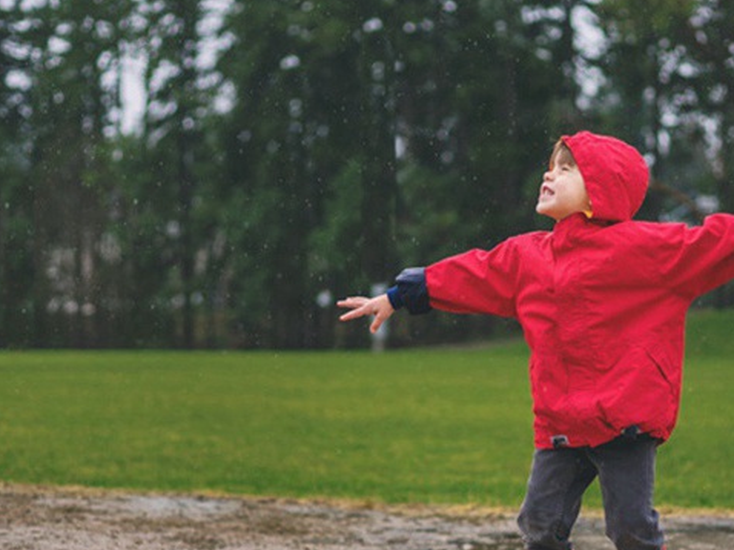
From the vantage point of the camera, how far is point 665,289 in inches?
181

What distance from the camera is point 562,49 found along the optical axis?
5525cm

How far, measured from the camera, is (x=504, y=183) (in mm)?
55168

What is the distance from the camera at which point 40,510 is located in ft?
29.4

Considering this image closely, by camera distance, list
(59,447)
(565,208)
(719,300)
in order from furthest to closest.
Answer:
(719,300) > (59,447) > (565,208)

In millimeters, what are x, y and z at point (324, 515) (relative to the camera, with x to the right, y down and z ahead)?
(-268, 1523, 9239)

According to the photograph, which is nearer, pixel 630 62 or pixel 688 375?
pixel 688 375

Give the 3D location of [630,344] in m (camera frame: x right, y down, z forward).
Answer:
(0.82, 0.22, 4.51)

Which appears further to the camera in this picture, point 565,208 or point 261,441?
point 261,441

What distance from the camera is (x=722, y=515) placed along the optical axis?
30.6ft

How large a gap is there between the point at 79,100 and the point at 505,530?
4709cm

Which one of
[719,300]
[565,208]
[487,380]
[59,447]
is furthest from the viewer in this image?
[719,300]

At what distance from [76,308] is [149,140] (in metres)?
8.01

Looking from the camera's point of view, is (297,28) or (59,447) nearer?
(59,447)

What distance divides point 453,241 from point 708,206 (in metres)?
12.2

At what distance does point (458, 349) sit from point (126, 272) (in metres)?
14.1

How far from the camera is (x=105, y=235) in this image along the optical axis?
55.7 meters

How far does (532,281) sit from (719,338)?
38.0 meters

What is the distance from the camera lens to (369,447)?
14462 mm

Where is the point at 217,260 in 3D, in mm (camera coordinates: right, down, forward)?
(-5832, -561, 57410)

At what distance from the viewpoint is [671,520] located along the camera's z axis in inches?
353

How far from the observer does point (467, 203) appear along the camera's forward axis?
183 ft

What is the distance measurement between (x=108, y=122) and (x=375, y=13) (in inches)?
427
